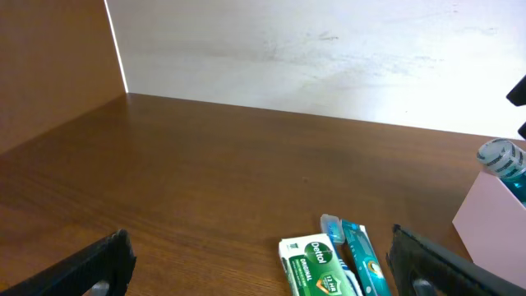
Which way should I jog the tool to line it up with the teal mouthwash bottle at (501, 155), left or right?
right
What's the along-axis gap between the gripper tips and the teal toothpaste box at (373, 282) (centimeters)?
9.6
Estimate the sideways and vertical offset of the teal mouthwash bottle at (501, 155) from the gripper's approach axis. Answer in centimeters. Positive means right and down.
[23.3, 4.8]
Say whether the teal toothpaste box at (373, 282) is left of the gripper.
Nope
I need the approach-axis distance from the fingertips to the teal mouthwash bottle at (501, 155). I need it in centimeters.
15.9
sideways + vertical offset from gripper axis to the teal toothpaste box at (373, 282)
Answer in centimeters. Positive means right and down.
[10.2, 14.8]
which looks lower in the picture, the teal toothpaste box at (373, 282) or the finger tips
The teal toothpaste box at (373, 282)
